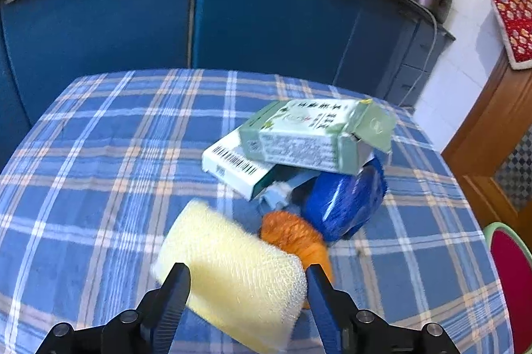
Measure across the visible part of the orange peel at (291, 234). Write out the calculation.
Actual size ≈ 5.1 cm
Edges: (263, 215), (330, 261)
Size in the image = sqrt((330 - 263)^2 + (261 - 215)^2) = 81 px
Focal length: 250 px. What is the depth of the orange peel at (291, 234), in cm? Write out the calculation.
Depth = focal length * actual size / size in the image = 250 * 5.1 / 81 = 15.7 cm
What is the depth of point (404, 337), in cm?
6.4
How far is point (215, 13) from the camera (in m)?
0.386
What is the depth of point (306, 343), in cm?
12.7
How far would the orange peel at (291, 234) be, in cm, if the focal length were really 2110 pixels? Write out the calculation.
Depth = focal length * actual size / size in the image = 2110 * 5.1 / 81 = 132.9 cm
